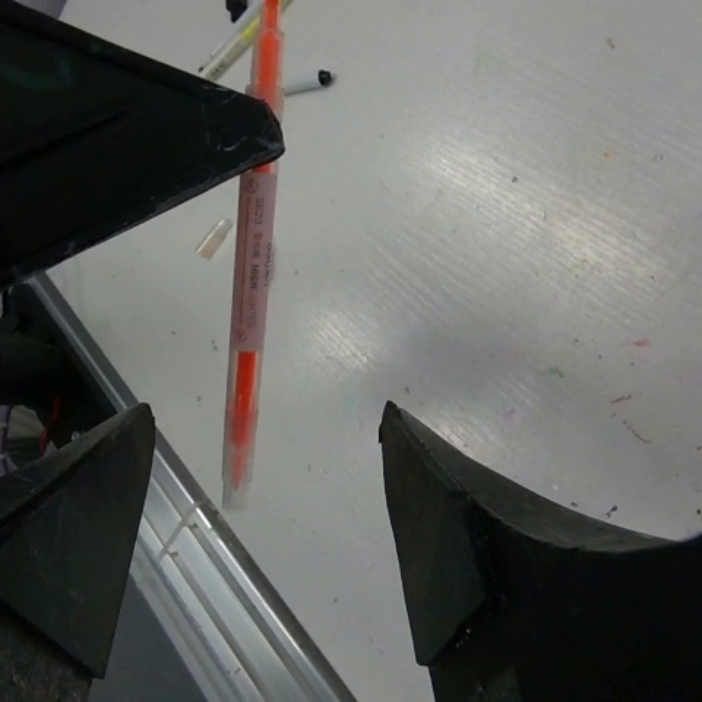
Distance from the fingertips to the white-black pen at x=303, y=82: 12.1 inches.
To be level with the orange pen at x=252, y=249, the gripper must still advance 1.4 inches.
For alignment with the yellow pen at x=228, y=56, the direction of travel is left.
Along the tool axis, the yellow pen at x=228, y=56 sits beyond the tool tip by 14.1 inches.
